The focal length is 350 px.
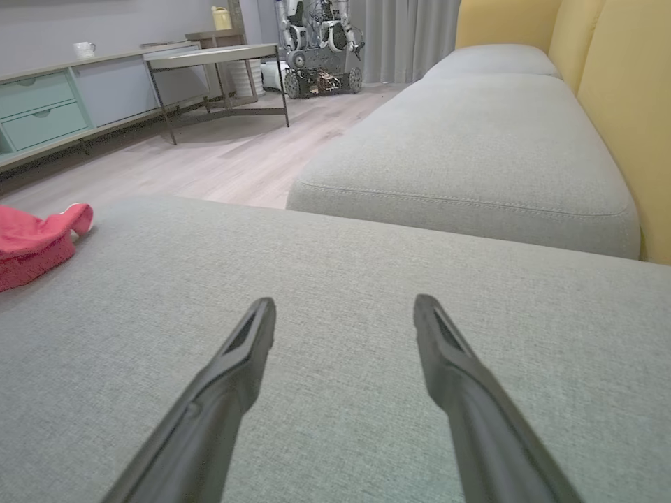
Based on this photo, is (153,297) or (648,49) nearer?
(153,297)

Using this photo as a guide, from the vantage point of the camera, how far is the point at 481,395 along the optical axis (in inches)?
2.72

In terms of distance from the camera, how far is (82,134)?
78.07 inches

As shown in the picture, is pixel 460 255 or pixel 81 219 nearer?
pixel 460 255

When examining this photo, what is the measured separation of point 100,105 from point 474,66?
6.762ft

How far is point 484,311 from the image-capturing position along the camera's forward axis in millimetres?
245

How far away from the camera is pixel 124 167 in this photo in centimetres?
191.1

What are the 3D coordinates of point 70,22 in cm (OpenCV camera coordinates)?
(-162.1, -140.6, 214.8)

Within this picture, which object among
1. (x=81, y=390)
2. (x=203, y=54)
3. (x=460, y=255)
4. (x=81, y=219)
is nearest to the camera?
(x=81, y=390)

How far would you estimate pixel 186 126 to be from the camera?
2.591 m

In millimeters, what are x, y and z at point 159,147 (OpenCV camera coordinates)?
(-1091, -647, 2189)

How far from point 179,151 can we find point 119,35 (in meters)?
1.120

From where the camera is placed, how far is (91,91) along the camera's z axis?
200.7 cm

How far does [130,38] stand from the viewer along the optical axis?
2508mm

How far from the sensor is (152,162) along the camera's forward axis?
193.3cm

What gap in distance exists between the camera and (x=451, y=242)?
1.151ft

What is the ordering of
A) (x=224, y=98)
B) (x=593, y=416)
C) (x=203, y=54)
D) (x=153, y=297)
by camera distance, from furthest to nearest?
1. (x=224, y=98)
2. (x=203, y=54)
3. (x=153, y=297)
4. (x=593, y=416)

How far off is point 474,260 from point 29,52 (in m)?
2.747

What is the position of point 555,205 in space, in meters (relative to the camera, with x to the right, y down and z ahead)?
(0.307, -0.065, 0.478)

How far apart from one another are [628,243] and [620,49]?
62.8 centimetres

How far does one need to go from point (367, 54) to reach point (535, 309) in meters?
3.849

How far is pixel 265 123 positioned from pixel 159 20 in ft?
3.953

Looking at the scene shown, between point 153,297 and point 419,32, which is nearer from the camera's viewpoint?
point 153,297
